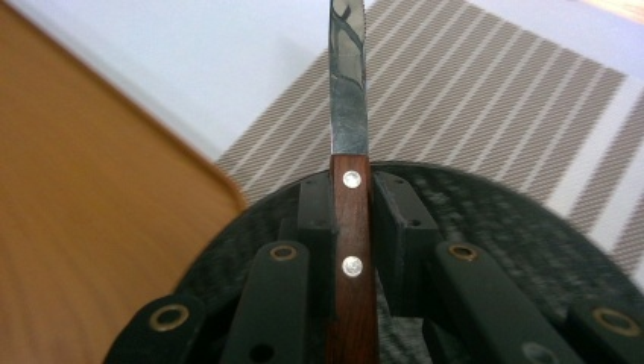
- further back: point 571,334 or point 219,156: point 219,156
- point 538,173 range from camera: 0.17 m
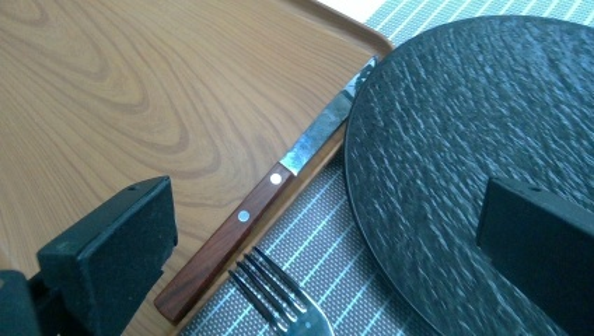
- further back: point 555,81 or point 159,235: point 555,81
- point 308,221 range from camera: 0.17 m
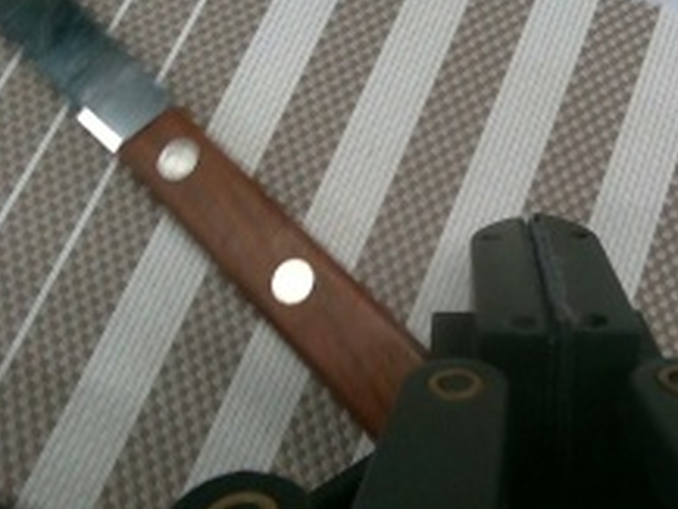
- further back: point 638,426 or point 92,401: point 92,401
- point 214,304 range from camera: 0.12 m
